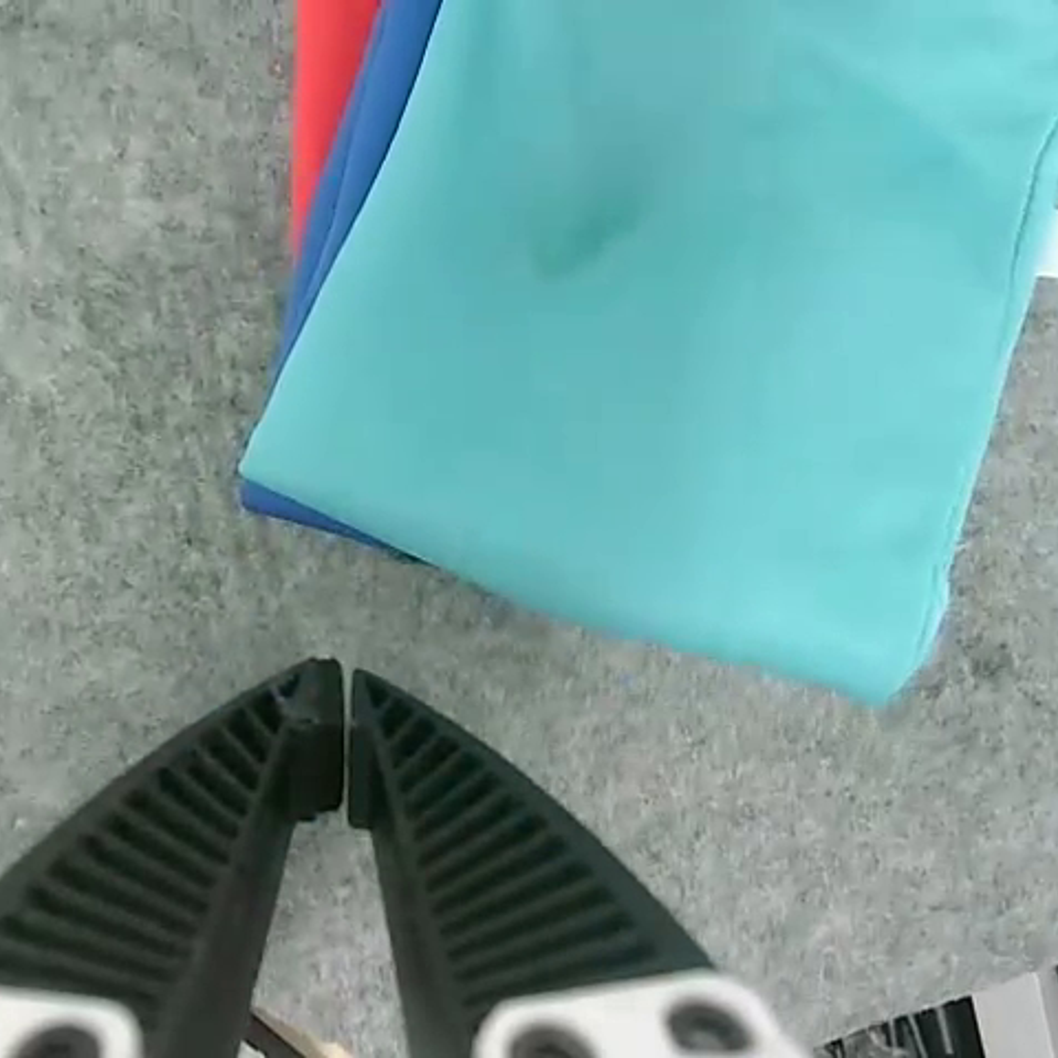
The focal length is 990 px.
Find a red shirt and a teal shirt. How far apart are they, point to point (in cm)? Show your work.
Red shirt: at (331, 89), depth ≈ 23.7 cm
Teal shirt: at (675, 333), depth ≈ 20.0 cm
Difference in the image plane ≈ 9.7 cm
Depth difference = 23.7 - 20.0 = 3.7 cm
Distance = sqrt(difference in the image plane^2 + depth difference^2) = sqrt(9.7^2 + 3.7^2) = 10.4 cm
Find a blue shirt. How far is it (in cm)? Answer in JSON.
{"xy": [349, 197], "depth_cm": 21.9}
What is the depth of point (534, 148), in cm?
20.6
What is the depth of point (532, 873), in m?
0.095
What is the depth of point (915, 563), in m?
0.192
